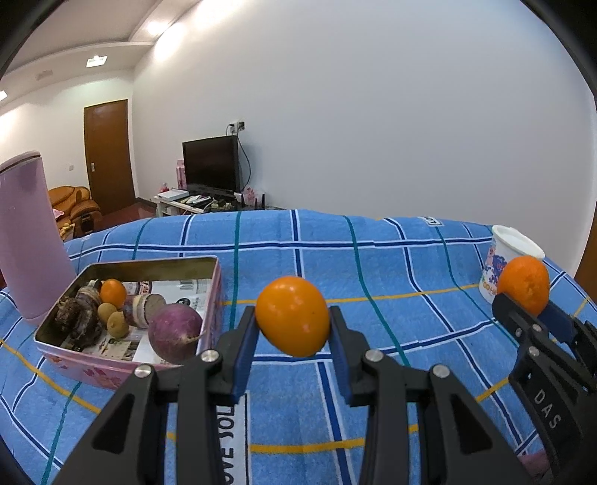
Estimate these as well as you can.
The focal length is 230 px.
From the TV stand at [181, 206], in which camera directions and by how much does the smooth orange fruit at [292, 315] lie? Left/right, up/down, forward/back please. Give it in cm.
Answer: Right 95.3 centimeters, then down 45.0 centimeters, then back 166.7 centimeters.
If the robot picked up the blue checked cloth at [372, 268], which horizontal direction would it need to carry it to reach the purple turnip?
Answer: Left.
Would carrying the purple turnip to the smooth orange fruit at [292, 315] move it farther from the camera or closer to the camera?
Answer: Closer.
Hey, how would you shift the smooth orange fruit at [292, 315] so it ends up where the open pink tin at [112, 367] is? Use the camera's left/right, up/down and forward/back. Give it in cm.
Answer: Left 13.4 centimeters, then down 5.7 centimeters, then forward 1.7 centimeters.
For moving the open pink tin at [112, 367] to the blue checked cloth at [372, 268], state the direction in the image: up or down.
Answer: Up.
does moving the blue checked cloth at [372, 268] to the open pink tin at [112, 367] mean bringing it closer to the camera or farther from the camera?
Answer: Closer.
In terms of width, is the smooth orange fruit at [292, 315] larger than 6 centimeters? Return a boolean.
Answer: False
